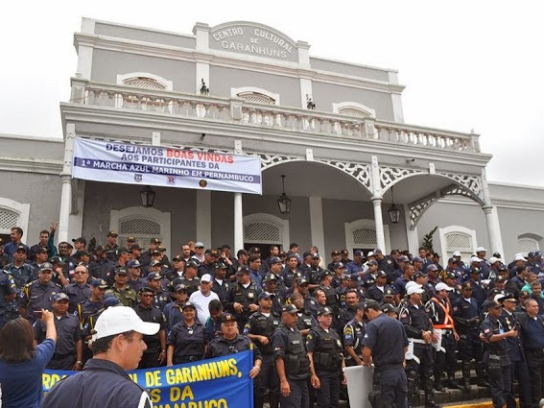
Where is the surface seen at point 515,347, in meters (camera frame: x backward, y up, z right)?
(-7.75, -2.31, 3.93)

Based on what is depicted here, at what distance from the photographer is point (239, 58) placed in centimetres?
1687

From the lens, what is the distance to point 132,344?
2.35 m

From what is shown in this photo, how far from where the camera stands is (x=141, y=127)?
11.3 m

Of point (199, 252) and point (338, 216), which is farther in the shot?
point (338, 216)

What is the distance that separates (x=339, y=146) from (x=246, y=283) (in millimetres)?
6308

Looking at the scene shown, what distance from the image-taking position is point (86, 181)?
12.6 metres

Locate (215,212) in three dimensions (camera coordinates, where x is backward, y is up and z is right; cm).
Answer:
(-1437, -26, -172)

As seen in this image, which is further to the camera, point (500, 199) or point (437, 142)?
point (500, 199)

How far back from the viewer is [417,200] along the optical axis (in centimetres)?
1698

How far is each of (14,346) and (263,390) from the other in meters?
3.88

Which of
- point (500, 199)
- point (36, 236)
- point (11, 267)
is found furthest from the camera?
point (500, 199)

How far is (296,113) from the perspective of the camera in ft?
42.5

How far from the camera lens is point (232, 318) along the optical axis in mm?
6255

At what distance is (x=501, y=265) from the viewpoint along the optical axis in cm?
1114

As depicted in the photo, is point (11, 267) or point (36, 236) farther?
point (36, 236)

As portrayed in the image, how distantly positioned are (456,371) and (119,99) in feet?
31.1

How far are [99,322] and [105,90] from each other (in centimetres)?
1008

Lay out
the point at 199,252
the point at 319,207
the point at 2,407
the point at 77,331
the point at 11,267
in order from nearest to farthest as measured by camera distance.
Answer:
the point at 2,407 → the point at 77,331 → the point at 11,267 → the point at 199,252 → the point at 319,207

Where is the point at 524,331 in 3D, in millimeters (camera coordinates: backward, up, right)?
(-7892, -2095, 4142)

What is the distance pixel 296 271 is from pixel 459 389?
355 centimetres

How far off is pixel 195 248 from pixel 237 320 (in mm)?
2708

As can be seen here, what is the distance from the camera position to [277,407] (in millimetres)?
6707
